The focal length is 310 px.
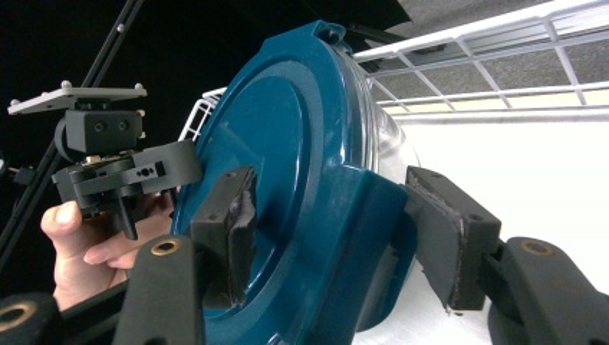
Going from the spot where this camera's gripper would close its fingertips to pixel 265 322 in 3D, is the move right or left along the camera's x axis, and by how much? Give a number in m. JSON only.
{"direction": "left", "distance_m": 0.020}

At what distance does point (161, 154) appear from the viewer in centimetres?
16.9

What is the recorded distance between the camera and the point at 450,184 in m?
0.087

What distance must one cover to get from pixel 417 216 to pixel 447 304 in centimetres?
2.4

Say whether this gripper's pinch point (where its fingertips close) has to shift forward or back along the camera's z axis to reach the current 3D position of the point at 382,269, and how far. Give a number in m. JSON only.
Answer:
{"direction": "back", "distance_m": 0.025}

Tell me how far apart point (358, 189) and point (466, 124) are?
105mm

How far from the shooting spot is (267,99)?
14.3 centimetres

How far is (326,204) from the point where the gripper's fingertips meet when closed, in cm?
3.2

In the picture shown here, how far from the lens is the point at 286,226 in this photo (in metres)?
0.090

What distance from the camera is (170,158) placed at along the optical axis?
16.8 centimetres

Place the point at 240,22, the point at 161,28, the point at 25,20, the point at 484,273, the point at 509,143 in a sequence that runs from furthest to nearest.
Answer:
the point at 240,22 → the point at 161,28 → the point at 25,20 → the point at 509,143 → the point at 484,273

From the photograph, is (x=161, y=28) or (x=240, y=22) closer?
(x=161, y=28)

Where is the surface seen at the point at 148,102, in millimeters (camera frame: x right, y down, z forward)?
(-545, -243, 1091)

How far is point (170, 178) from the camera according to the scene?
0.172 meters

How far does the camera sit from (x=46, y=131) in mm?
901

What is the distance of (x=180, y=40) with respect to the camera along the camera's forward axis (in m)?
1.128

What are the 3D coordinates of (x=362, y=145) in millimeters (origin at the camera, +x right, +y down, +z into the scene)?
(16, -7, 83)

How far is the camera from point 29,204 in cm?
89.1

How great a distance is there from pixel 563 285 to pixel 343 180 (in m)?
0.046

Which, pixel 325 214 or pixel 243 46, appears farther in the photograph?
pixel 243 46

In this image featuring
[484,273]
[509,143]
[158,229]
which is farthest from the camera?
[158,229]

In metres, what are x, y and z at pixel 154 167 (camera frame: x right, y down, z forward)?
(-0.081, -0.003, 0.168)

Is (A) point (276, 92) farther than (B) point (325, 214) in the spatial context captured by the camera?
Yes

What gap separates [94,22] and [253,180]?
115.4cm

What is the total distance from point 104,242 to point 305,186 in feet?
0.662

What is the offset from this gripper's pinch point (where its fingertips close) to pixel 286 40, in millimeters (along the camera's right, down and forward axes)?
(-17, -69, 35)

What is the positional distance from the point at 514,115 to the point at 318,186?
103 mm
